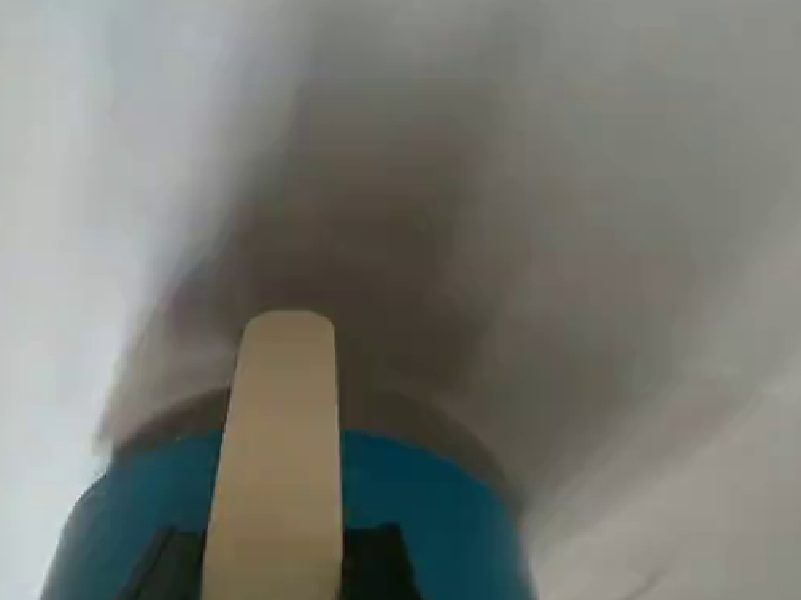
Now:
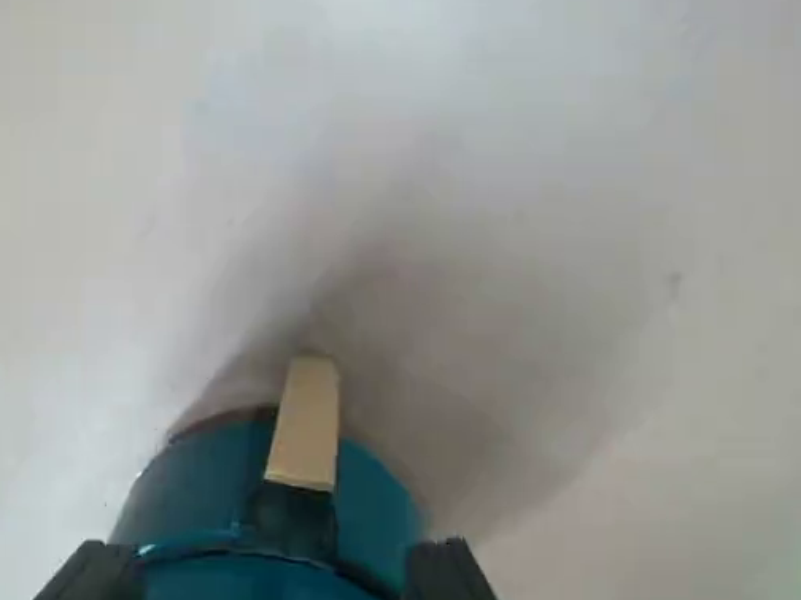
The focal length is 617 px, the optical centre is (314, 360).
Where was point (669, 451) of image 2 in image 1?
out of view
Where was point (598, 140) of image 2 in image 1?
out of view
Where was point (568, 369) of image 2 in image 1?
[744, 207]
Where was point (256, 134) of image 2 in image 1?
out of view
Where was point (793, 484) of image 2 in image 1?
out of view
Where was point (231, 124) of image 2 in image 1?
out of view
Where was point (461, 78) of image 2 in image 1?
out of view
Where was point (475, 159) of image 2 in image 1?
out of view
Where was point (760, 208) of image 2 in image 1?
out of view
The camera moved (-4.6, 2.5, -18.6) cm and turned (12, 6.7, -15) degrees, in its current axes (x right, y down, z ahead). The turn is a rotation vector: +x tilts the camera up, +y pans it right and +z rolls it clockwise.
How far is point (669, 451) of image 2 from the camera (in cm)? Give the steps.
In image 1: out of view, so can't triangulate
Estimated depth: about 44.3 cm
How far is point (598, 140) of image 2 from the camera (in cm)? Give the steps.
In image 1: out of view, so can't triangulate
Estimated depth: about 35.7 cm
